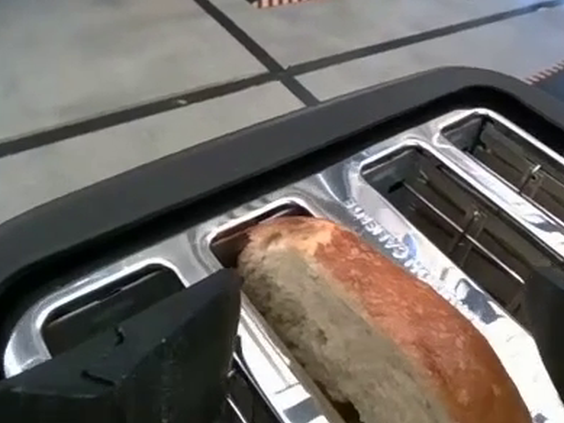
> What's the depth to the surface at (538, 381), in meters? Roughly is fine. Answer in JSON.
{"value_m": 0.12}
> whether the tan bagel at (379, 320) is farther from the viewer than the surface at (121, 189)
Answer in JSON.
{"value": false}
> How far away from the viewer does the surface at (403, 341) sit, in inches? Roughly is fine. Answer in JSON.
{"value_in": 4}
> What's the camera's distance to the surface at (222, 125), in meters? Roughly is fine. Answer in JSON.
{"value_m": 1.74}
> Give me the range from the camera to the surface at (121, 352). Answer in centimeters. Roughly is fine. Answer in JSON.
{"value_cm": 7}
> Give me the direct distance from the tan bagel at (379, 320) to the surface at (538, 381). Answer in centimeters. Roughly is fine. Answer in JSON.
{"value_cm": 6}
